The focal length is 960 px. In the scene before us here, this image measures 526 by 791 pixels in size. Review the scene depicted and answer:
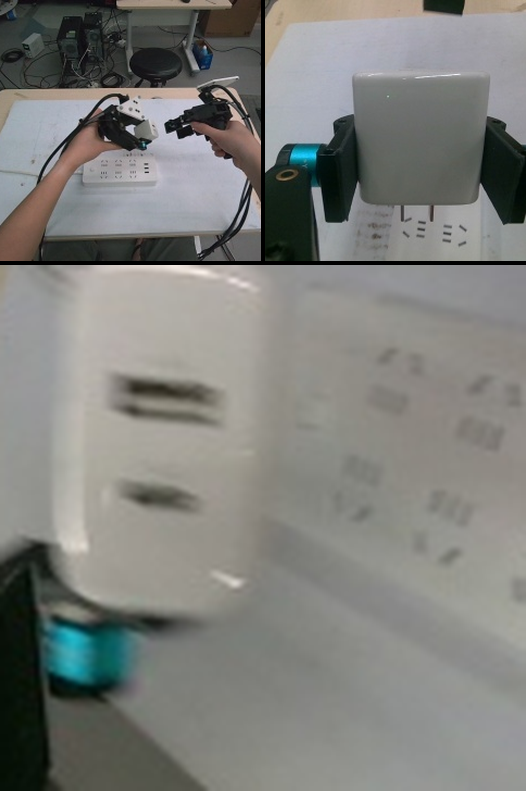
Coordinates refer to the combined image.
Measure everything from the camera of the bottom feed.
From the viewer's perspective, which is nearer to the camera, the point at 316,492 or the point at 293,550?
the point at 316,492

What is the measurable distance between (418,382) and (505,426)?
39 millimetres

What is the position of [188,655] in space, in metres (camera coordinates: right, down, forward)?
(-0.035, 0.060, 0.442)

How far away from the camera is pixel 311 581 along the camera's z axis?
39.4 cm

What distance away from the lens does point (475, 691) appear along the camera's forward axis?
1.086 ft

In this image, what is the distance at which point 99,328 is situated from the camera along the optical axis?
13.3 cm

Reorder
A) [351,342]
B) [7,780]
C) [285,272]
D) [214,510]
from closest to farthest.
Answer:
[7,780]
[214,510]
[351,342]
[285,272]

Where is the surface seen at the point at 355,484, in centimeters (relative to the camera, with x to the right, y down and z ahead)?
(3.3, -1.5, 34.6)

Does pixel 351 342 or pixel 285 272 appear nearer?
pixel 351 342

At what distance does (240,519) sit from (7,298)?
20.32 inches

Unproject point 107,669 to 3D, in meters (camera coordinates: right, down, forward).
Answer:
(-0.026, 0.024, 0.162)

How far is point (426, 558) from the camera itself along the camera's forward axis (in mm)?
320

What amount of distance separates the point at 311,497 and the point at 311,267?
0.115 metres

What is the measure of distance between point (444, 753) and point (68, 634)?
0.212m

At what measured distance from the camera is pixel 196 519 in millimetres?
135

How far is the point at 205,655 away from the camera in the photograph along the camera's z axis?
1.423 ft

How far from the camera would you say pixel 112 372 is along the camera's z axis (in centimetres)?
13.4

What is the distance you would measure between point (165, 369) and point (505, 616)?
19.1 centimetres

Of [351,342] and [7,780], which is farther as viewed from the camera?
[351,342]

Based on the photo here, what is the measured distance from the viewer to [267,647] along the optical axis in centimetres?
40.7

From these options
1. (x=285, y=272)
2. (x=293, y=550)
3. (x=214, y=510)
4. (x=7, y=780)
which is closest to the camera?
(x=7, y=780)

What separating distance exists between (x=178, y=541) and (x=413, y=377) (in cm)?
21.3

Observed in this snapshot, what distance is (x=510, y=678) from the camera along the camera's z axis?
1.058 feet
